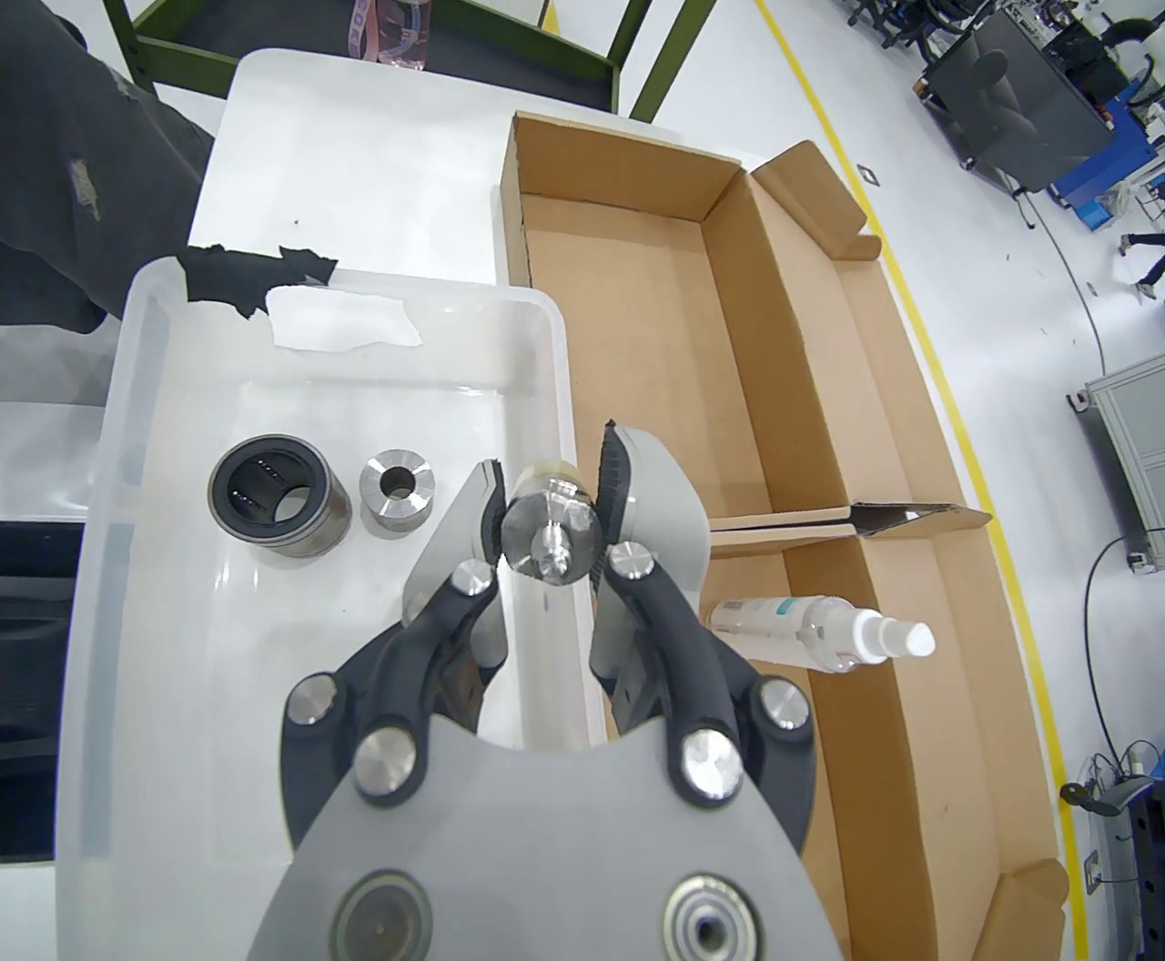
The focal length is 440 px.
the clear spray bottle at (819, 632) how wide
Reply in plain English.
Approximately 0.040 metres.
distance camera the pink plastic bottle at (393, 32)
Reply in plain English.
Close to 0.590 metres.
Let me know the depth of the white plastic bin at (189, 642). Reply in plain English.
The depth is 0.226 metres.
